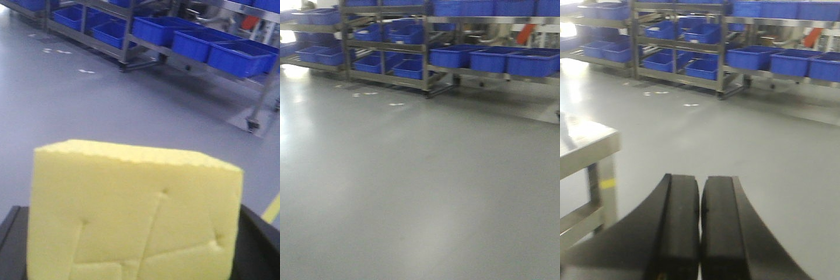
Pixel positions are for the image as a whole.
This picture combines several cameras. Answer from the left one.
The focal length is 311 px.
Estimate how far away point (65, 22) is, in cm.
342.7
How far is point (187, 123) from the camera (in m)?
2.347
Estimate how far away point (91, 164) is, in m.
0.079
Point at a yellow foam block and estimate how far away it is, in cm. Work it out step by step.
Position in the image: (135, 195)
Endpoints: (29, 218), (236, 236)
Span in pixels = sqrt((236 - 29)^2 + (236 - 218)^2) = 208 px
Real span ≈ 5.8 cm
Depth = focal length * real span / span in pixels = 311 * 5.8 / 208 = 8.7 cm
